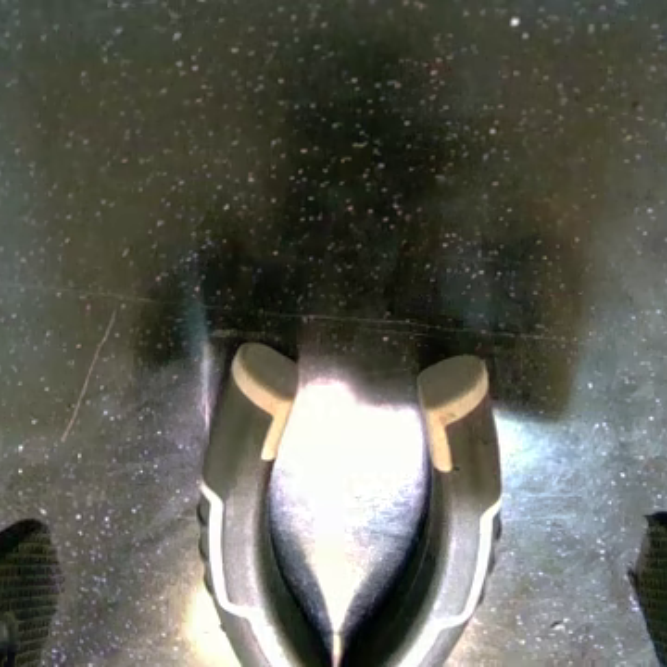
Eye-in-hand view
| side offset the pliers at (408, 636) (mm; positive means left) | -15 |
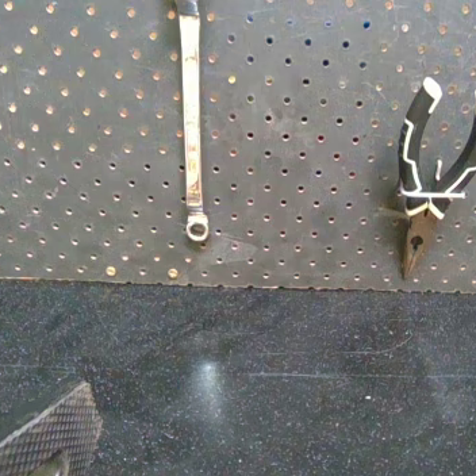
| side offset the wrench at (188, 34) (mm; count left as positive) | +88 |
